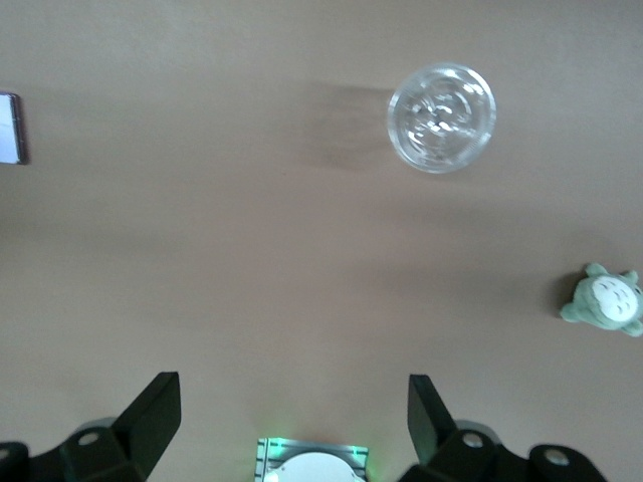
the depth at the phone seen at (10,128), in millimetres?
480
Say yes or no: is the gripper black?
Yes, it is black.
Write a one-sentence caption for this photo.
A robot gripper hovers over a plain surface with a few scattered items.
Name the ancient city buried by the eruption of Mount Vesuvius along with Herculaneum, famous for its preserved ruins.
Pompeii
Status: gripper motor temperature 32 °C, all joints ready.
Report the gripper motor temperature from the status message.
32 °C
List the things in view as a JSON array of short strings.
["clear round cup or bowl", "plush toy", "phone-like device", "black gripper fingers", "white and green-lit device", "plain flat surface"]
